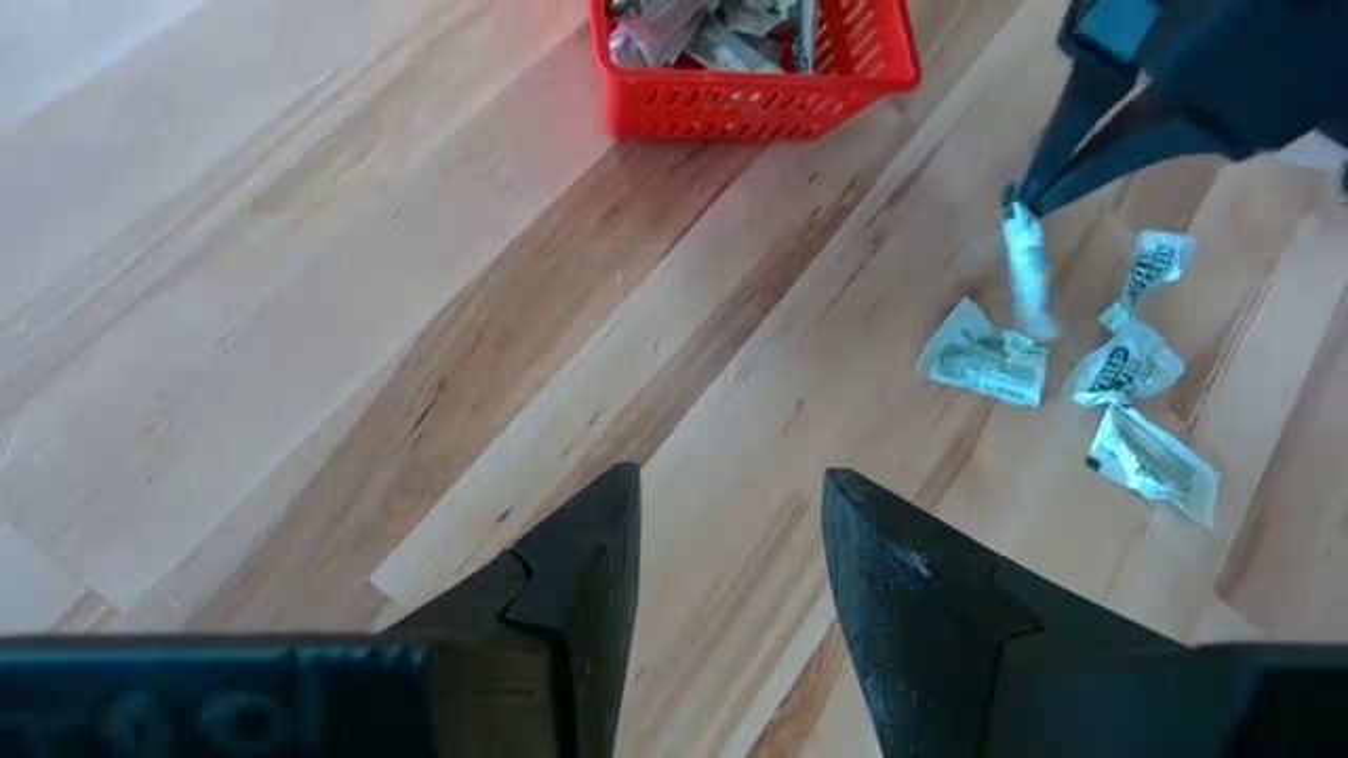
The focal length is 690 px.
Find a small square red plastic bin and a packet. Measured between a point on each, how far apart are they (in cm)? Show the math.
Small square red plastic bin: at (666, 104), depth ~ 23.3 cm
Packet: at (980, 358), depth ~ 28.2 cm
Gap in the image plane ~ 15.4 cm
Depth gap = 28.2 - 23.3 = 4.9 cm
Distance = sqrt(gap in the image plane**2 + depth gap**2) = sqrt(15.4**2 + 4.9**2) = 16.2 cm
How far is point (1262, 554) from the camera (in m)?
0.296
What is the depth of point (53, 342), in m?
0.204
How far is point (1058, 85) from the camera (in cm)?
32.9
